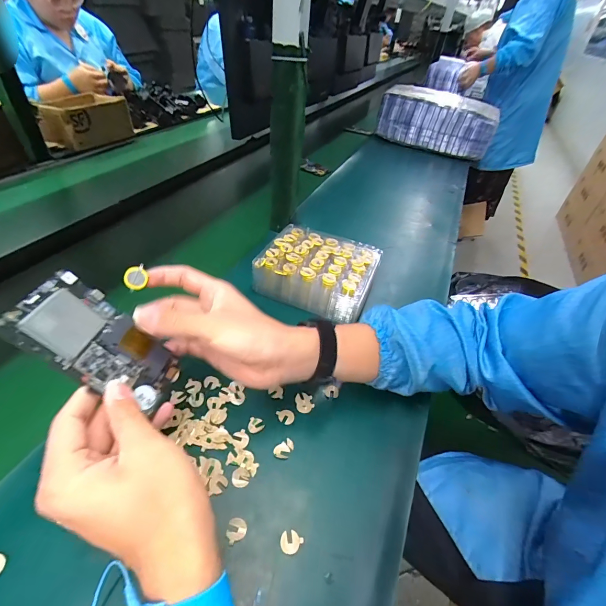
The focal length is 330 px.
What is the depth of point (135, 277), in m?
0.312
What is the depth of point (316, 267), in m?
0.502
